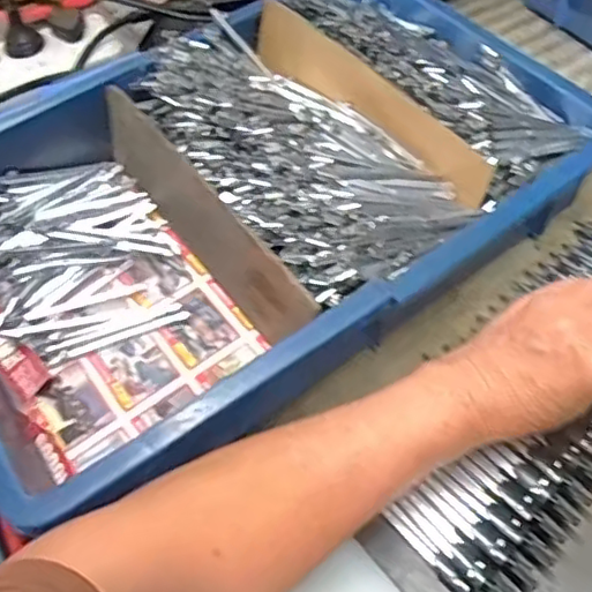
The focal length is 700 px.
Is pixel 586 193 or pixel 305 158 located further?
pixel 586 193

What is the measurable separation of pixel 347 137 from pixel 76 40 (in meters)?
0.31

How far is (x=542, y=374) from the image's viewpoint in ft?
1.13

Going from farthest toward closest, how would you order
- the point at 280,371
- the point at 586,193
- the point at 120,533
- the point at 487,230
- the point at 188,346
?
1. the point at 586,193
2. the point at 188,346
3. the point at 487,230
4. the point at 280,371
5. the point at 120,533

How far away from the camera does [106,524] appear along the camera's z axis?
29.3cm

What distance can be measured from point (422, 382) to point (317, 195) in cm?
13.4

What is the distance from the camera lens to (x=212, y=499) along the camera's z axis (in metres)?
0.31

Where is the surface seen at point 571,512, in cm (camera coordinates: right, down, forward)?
(14.7, 11.5, 37.0)

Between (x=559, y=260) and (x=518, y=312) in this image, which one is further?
(x=559, y=260)

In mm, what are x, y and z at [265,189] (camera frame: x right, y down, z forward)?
(-19, -68, 448)

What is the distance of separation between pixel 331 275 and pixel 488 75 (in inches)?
7.74

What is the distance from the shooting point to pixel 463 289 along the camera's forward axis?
47.2cm

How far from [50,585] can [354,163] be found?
28.5cm

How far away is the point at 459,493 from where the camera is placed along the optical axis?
0.39 meters

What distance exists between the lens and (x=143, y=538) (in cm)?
28.9

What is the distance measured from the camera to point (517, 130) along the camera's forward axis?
44.4 centimetres

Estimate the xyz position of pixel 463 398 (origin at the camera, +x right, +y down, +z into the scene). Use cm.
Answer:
(8.5, 5.1, 35.2)

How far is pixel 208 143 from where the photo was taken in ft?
1.64

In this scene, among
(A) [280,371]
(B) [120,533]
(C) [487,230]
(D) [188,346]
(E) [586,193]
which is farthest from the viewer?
(E) [586,193]

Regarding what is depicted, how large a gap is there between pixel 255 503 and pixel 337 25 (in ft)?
1.16

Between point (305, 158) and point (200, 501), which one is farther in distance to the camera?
point (305, 158)

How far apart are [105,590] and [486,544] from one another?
0.625 ft

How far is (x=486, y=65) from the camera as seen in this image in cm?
47.8
